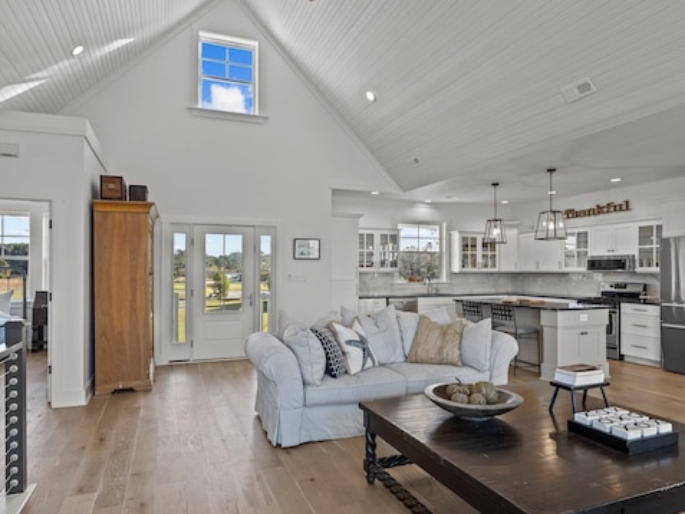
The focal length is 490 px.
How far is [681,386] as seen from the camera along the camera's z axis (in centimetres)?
531

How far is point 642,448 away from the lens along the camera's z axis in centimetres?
211

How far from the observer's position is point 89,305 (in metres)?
4.94

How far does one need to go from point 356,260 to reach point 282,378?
14.9ft

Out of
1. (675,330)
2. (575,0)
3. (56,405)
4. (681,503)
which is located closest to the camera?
(681,503)

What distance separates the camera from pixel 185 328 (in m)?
6.76

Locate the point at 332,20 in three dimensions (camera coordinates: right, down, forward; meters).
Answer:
(-0.12, -2.84, 5.95)

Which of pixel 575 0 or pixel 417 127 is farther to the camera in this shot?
pixel 417 127

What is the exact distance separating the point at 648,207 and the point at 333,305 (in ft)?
16.2

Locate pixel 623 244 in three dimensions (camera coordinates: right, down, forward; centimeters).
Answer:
(428, -18, 735)

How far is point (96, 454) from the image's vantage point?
132 inches

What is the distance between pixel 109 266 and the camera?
16.3ft

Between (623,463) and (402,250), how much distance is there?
7.27 meters

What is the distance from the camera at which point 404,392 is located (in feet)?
12.3

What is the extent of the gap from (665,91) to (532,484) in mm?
3631

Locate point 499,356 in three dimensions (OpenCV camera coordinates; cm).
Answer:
(132, 84, 407)

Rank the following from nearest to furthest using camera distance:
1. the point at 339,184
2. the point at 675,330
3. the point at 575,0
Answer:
the point at 575,0
the point at 675,330
the point at 339,184

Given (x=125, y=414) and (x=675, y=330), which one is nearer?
(x=125, y=414)

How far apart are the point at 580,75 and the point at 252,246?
4.66 metres

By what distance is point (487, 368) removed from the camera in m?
4.05

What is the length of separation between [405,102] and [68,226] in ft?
13.5

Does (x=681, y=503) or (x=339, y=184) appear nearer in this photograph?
(x=681, y=503)

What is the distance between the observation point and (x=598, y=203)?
8.02 meters
